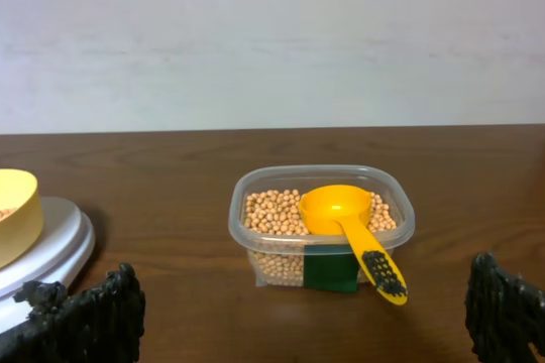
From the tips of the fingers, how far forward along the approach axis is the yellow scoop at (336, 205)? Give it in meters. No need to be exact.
0.21

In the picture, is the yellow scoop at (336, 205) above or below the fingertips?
above

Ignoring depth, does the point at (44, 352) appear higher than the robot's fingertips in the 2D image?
no

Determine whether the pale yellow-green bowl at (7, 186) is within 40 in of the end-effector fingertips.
yes

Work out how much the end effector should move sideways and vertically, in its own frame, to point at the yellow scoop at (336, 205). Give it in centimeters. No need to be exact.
4 to the right, 8 down

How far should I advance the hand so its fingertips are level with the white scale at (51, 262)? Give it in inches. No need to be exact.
6

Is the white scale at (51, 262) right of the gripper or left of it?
left

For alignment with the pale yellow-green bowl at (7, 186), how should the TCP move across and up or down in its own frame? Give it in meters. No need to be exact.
0.29 to the left, 0.07 down

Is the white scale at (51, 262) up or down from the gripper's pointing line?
down

